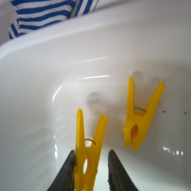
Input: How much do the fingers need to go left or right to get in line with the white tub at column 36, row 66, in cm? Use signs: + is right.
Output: -4.0
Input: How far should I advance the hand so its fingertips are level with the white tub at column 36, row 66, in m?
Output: 0.015
